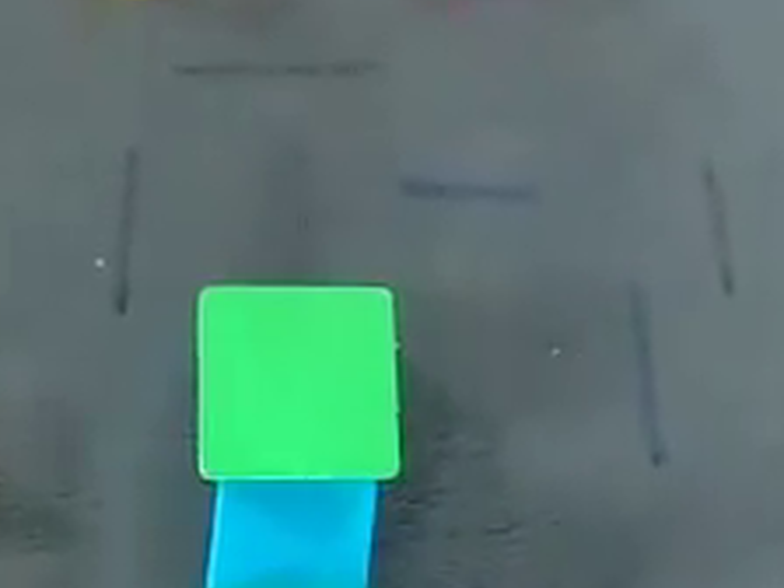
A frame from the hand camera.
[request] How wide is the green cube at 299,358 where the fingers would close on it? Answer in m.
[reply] Somewhere near 0.030 m.
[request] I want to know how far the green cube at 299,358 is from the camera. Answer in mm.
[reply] The depth is 112 mm.
